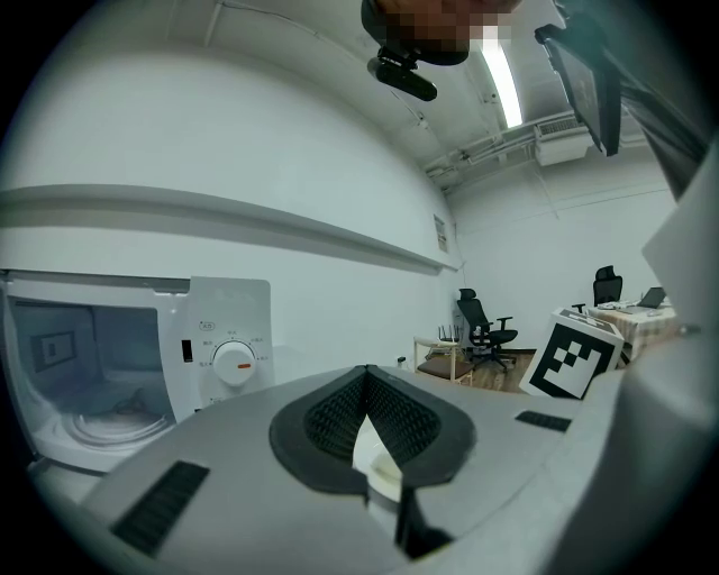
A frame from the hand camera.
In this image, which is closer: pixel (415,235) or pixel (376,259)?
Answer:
pixel (376,259)
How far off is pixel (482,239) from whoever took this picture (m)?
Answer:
2.33 metres
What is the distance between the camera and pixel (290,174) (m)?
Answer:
0.80 metres
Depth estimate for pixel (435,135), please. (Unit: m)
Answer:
1.53 metres
